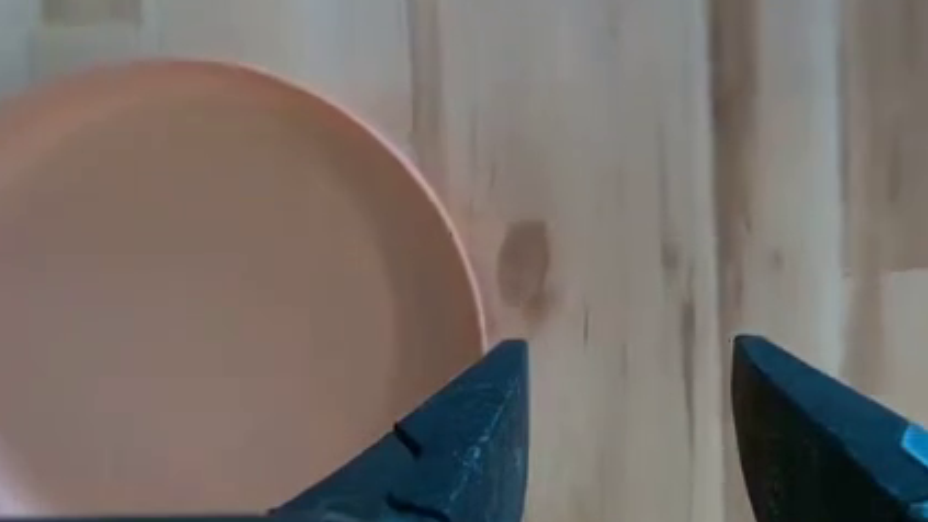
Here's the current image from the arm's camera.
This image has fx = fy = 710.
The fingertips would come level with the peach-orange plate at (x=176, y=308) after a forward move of twelve centimetres.
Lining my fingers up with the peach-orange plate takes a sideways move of fourteen centimetres left.
